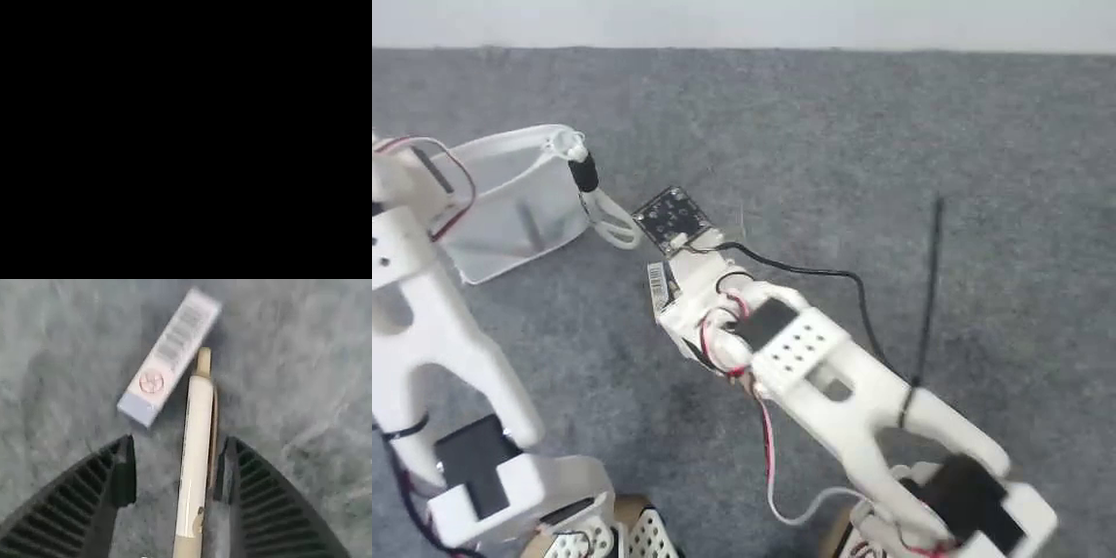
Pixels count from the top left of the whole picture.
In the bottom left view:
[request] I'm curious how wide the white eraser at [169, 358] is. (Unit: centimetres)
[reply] 1.7 centimetres wide.
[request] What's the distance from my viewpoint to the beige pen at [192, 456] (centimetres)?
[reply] I'd say 17.2 centimetres.
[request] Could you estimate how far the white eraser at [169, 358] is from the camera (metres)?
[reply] It's roughly 0.180 metres from the lens.
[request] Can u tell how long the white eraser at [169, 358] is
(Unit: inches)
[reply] Approximately 2.4 inches.
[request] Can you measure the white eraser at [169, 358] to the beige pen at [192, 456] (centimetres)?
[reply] I'd say 4.1 centimetres.
